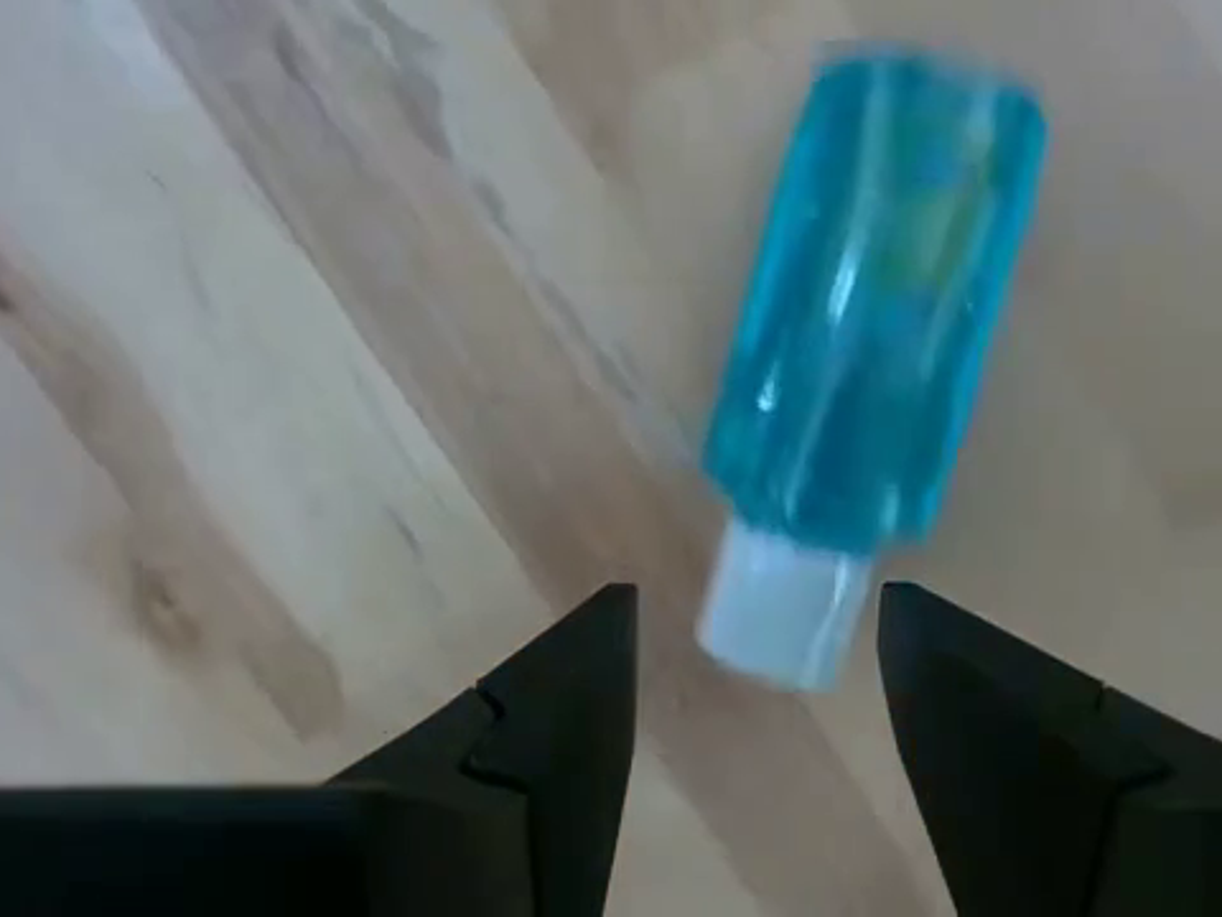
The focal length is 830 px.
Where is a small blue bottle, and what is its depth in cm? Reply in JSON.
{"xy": [877, 306], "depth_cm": 11.3}
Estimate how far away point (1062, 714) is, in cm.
6.9
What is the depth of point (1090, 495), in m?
0.138
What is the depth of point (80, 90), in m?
0.128
